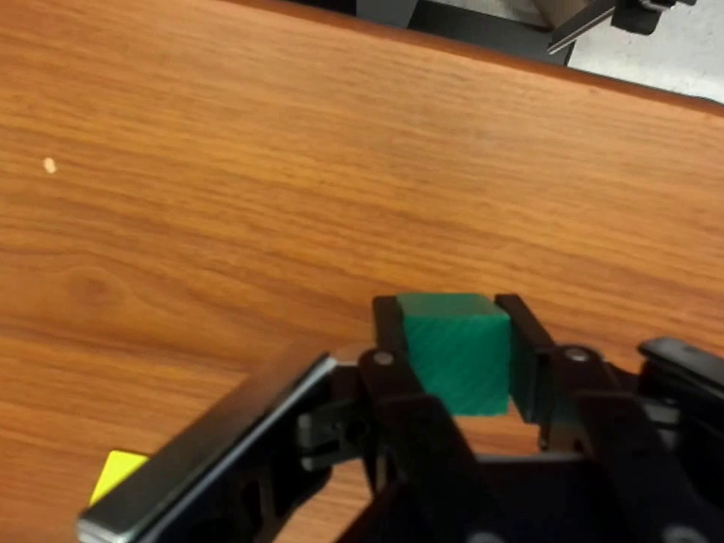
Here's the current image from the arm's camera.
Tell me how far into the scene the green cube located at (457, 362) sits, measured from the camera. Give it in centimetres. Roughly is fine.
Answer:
16 centimetres
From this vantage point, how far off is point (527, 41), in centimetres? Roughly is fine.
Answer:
88 centimetres
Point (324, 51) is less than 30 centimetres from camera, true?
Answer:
Yes
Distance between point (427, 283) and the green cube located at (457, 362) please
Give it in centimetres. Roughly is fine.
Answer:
7 centimetres
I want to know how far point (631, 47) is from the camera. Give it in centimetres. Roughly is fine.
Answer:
92 centimetres
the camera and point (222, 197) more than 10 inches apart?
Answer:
No
